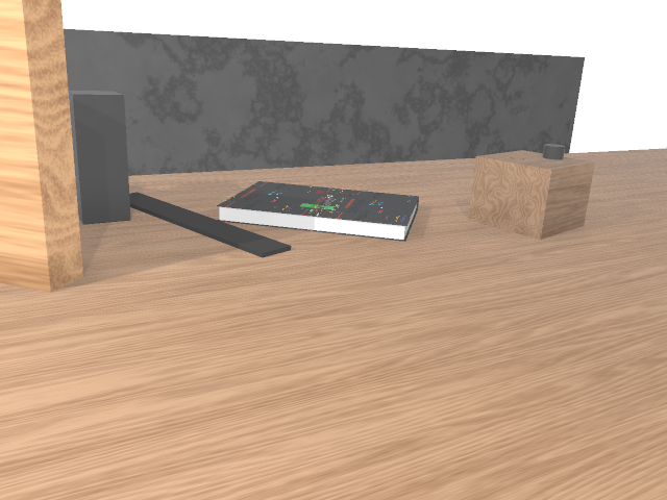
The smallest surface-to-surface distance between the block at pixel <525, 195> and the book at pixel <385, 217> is 0.06m.
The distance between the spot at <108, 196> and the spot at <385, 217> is 0.26m.
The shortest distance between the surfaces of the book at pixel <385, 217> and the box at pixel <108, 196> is 0.08m.
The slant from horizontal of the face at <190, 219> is 1 deg.
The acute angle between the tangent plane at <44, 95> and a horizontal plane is 90 deg.
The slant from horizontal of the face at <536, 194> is 90 deg.
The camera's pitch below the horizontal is 18 deg.
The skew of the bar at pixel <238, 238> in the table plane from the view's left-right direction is 43 deg.
